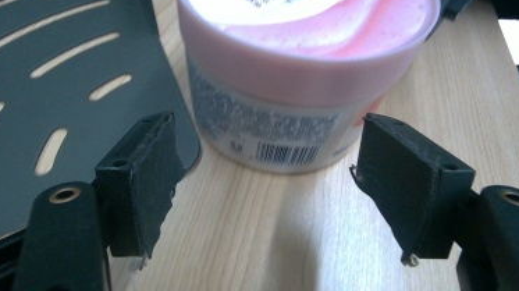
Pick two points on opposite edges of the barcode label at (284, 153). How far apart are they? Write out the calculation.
Actual span ≈ 2.5 cm
Edge pixels: (256, 152), (314, 156)
Span in pixels = √((314 − 256)² + (156 − 152)²) = 58 px
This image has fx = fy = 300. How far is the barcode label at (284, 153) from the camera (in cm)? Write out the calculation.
Distance from the camera = focal length × actual span / span in pixels = 300 × 2.5 / 58 = 12.9 cm
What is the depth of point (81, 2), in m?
0.21
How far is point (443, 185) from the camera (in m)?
0.07
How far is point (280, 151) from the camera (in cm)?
12.2
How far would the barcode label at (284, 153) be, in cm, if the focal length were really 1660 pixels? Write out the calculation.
Distance from the camera = focal length × actual span / span in pixels = 1660 × 2.5 / 58 = 71.6 cm
